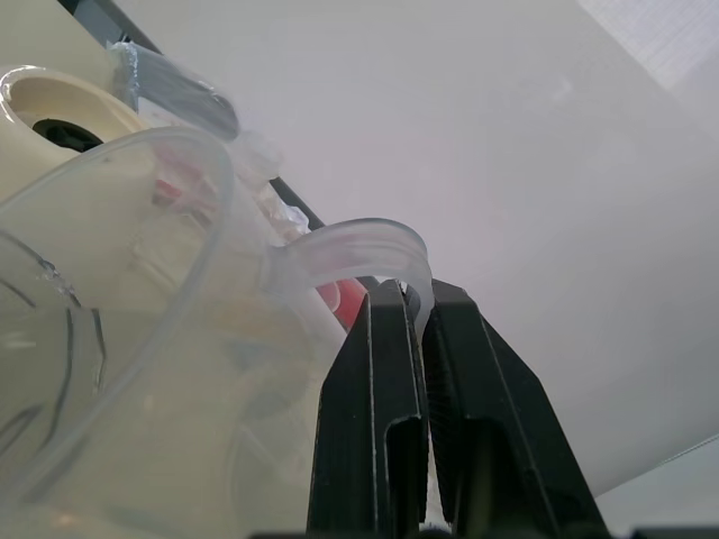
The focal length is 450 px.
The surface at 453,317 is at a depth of 7.5 centimetres.
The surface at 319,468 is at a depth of 5.6 centimetres.
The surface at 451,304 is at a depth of 7.7 centimetres.
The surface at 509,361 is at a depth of 6.8 centimetres.
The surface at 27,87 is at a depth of 26.8 centimetres.
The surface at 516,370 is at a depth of 6.7 centimetres.
